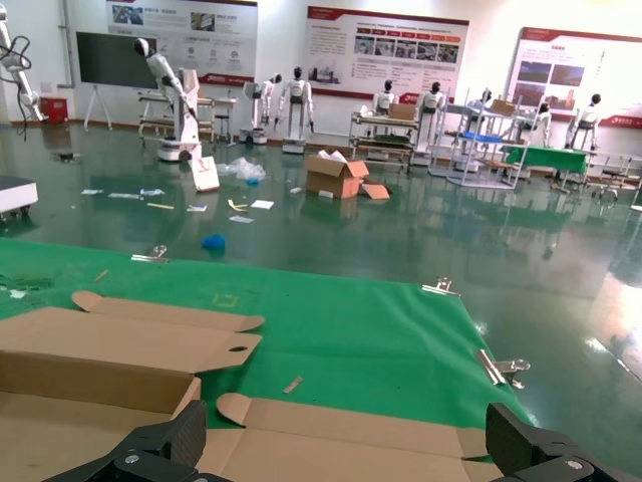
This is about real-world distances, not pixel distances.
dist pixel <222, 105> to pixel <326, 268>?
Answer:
14.6 ft.
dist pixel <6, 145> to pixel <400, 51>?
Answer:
18.1 ft.
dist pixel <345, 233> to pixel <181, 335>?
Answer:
9.6 ft.
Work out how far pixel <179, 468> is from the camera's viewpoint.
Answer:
0.4 ft.
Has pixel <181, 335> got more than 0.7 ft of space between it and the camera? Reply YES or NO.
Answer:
YES.
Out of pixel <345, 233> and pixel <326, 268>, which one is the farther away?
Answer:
Pixel <345, 233>.
